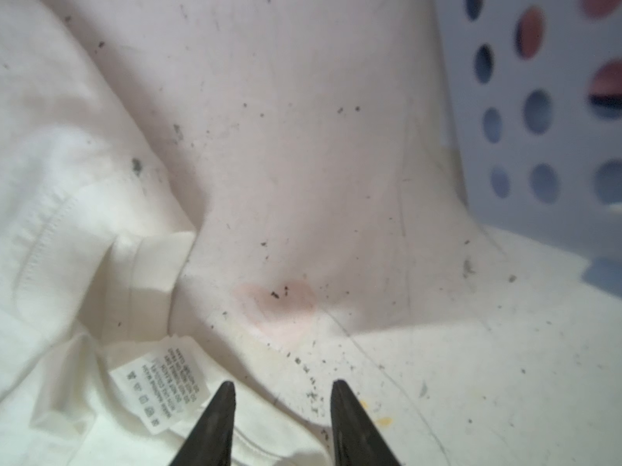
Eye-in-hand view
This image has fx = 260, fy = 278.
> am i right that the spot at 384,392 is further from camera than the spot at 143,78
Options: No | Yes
Yes
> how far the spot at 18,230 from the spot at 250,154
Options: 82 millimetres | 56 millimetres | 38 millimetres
82 millimetres
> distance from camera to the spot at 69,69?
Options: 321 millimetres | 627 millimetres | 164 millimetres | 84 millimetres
84 millimetres
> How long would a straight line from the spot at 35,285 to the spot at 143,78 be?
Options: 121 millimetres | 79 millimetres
79 millimetres
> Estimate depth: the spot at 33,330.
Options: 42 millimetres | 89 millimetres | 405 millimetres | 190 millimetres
89 millimetres
